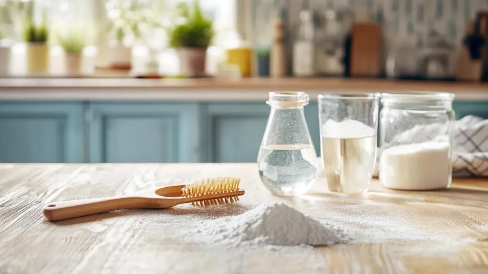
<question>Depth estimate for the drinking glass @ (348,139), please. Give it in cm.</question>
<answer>The camera is 108.9 cm from the drinking glass @ (348,139).</answer>
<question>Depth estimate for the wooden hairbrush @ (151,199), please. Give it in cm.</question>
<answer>The camera is 102.2 cm from the wooden hairbrush @ (151,199).</answer>
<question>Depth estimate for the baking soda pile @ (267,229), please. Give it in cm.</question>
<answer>The camera is 89.5 cm from the baking soda pile @ (267,229).</answer>
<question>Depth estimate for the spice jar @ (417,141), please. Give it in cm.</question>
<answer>The camera is 113.5 cm from the spice jar @ (417,141).</answer>
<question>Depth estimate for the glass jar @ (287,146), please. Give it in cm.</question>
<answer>The camera is 107.0 cm from the glass jar @ (287,146).</answer>
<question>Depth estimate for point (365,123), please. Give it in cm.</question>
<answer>The camera is 109.4 cm from point (365,123).</answer>
